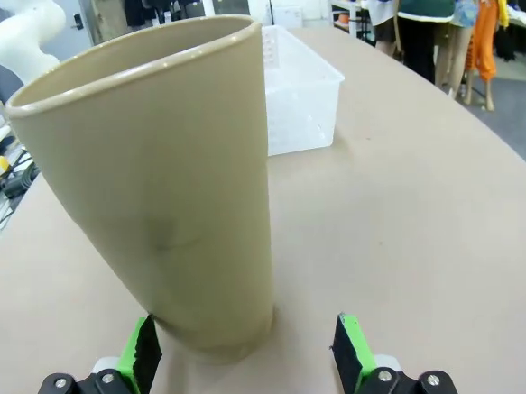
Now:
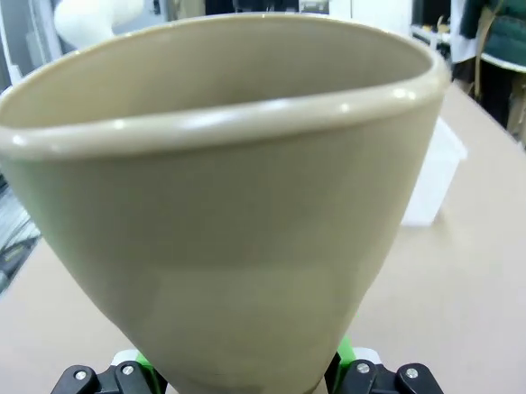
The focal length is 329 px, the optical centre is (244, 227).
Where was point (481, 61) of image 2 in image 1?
[398, 20]
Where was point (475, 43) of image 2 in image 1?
[392, 4]
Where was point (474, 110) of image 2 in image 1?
[378, 57]
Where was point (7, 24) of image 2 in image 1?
out of view
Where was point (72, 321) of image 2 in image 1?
[40, 278]
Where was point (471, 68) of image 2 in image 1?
[391, 28]
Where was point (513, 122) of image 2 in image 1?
[441, 72]
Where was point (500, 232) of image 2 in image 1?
[400, 142]
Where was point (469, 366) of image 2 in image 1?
[380, 241]
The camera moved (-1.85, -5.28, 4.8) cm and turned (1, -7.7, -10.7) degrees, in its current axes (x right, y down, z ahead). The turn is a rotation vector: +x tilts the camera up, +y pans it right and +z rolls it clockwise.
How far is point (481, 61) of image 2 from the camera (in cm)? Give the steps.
Same point in image 1: (398, 20)
Lens distortion: too large to triangulate
Depth by eye ≈ 122.8 cm
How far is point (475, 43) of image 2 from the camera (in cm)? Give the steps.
Same point in image 1: (392, 4)
Lens distortion: too large to triangulate
Depth by eye ≈ 128.5 cm
